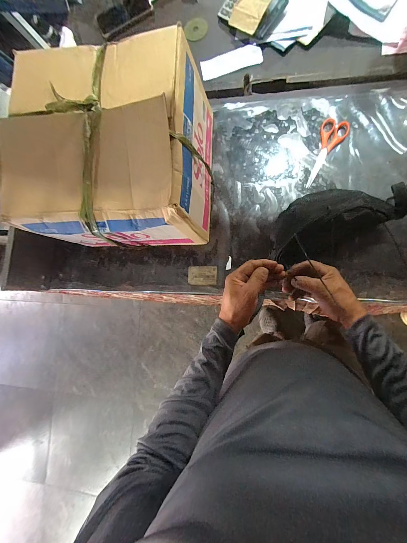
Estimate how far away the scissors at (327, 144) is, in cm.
57.2
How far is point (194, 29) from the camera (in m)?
0.66
